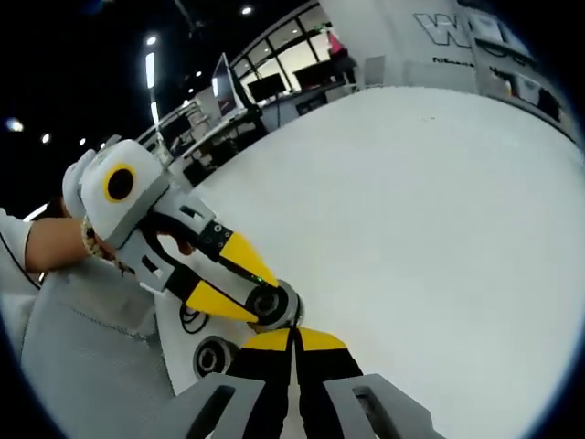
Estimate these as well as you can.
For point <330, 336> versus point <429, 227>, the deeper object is point <429, 227>.
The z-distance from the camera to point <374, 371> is 0.09 m.
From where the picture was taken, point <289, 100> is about 1.57 m away.
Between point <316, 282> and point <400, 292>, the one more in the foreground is point <400, 292>.
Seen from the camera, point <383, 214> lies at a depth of 0.17 m.
